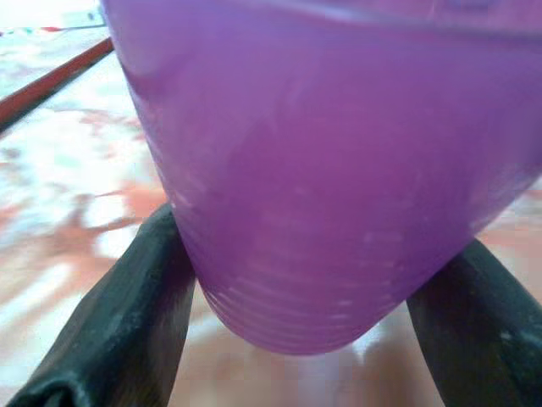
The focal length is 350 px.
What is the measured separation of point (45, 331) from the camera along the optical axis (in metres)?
0.126

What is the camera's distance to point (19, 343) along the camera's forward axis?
0.123 m

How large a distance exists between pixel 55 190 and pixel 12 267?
61mm

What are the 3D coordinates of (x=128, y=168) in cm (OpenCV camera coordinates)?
(-9.1, -2.0, 21.6)

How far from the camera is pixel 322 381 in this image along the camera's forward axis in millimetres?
101

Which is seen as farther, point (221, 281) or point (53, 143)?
point (53, 143)

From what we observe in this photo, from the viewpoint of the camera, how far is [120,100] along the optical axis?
1.033ft

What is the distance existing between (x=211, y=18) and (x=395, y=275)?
0.052m

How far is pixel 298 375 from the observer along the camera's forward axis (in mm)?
102

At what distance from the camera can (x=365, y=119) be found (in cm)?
4.7

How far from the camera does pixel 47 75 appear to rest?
451 mm

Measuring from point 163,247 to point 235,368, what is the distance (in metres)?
0.057

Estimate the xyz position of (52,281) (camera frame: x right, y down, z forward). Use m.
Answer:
(-0.094, 0.035, 0.146)

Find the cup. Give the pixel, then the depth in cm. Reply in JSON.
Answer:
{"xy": [339, 169], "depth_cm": 5.1}

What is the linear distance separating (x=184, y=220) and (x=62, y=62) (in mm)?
555

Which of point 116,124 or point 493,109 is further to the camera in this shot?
point 116,124

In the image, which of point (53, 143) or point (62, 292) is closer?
point (62, 292)

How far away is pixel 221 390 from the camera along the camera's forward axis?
0.100 meters
